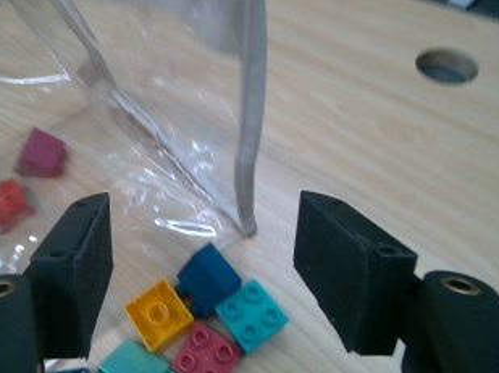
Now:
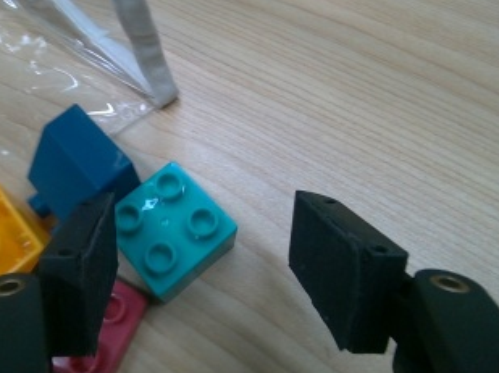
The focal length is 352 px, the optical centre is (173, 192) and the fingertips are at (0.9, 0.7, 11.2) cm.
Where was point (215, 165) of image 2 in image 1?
[277, 275]
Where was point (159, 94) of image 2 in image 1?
[246, 228]
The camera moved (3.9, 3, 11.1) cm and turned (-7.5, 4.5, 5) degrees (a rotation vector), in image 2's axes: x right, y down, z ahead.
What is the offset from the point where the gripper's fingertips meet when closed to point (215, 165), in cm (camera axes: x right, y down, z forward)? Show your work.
In image 1: (277, 275)
Lens distortion: small
Without the rotation = (277, 275) rotated by (7.5, -4.5, -5) degrees = (250, 219)
Disparity in y = 219 - 165 = 54 px
Pixels from centre = 219 - 192 = 27 px
Depth = (focal length × move down - pixels from centre × move ahead) / disparity = (352 × 3 - 27 × 11.1) / 54 = (1056 - 299.7) / 54 = 756.3 / 54 = 14.0 cm
Right of the camera = (x - centre x) × depth / focal length = (215 - 173) × 14.0 / 352 = 1.7 cm
Down from the camera = (y - centre y) × depth / focal length = (165 - 192) × 14.0 / 352 = -1.1 cm
From the fingertips = (right, down, depth) - fingertips = (1.7, -1.1, 14.0) - (0.9, 0.7, 11.2) = (0.8, -1.8, 2.8) cm
Between the fingers? no
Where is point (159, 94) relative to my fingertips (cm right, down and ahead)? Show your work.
In image 1: (246, 228)
Lens distortion: small
Without the rotation = (246, 228) rotated by (7.5, -4.5, -5) degrees = (218, 176)
Disparity in y = 176 - 94 = 82 px
Pixels from centre = 176 - 192 = -16 px
Depth = (focal length × move down - pixels from centre × move ahead) / disparity = (352 × 3 - (-16) × 11.1) / 82 = (1056 - (-177.6)) / 82 = 1233.6 / 82 = 15.0 cm
Right of the camera = (x - centre x) × depth / focal length = (159 - 173) × 15.0 / 352 = -0.6 cm
Down from the camera = (y - centre y) × depth / focal length = (94 - 192) × 15.0 / 352 = -4.2 cm
From the fingertips = (right, down, depth) - fingertips = (-0.6, -4.2, 15.0) - (0.9, 0.7, 11.2) = (-1.5, -4.9, 3.8) cm
Between the fingers? no
